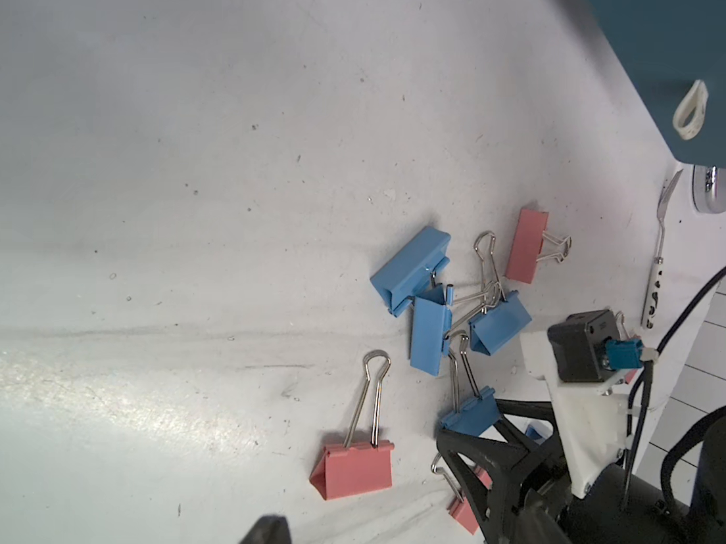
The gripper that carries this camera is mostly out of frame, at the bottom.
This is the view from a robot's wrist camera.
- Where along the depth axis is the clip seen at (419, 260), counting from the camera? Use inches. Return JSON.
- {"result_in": 10.1}
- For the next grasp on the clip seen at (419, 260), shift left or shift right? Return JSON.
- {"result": "right"}
